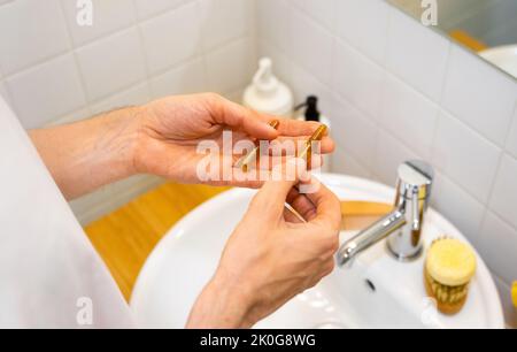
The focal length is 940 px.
The physical width of the white pump soap dispenser comes out to 0.09 m.
The estimated depth of the white sink basin from the camera is 1.46 m.
Tip to tip, the white sink basin measures about 0.52 m.
